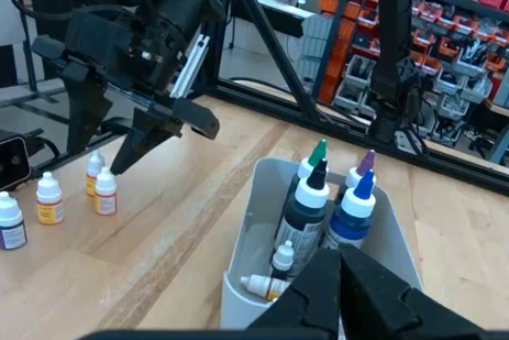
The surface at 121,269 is 0.0 centimetres above the tabletop.
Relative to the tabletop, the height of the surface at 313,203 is 8.7 centimetres.
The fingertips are 17.4 centimetres off the tabletop.
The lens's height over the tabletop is 24.3 centimetres.
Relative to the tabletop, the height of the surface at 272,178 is 5.6 centimetres.
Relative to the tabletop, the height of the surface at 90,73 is 11.2 centimetres.
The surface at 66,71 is 11.1 centimetres above the tabletop.
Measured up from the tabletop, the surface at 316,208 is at 8.2 centimetres.
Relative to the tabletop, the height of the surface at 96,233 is 0.0 centimetres.
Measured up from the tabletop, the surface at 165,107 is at 10.4 centimetres.
